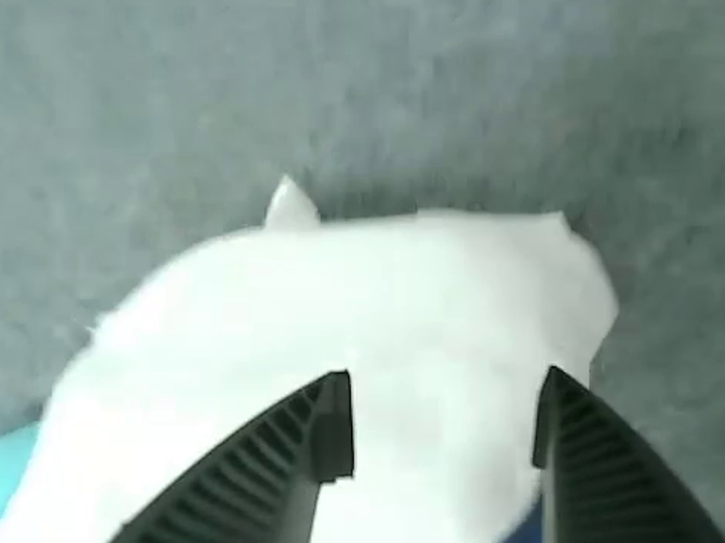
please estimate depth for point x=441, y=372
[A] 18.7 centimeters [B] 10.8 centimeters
[A] 18.7 centimeters
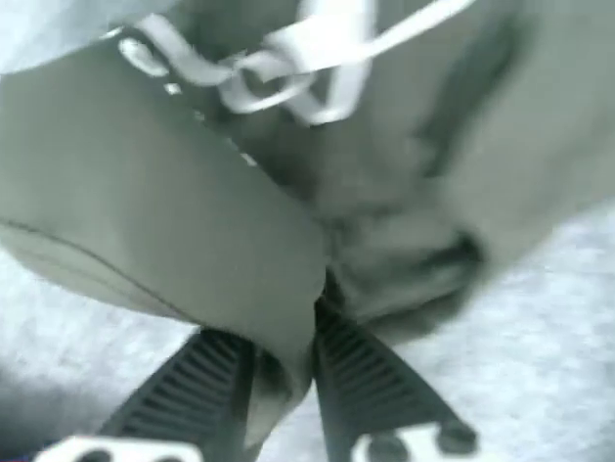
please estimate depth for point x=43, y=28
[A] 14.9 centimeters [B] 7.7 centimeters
[A] 14.9 centimeters
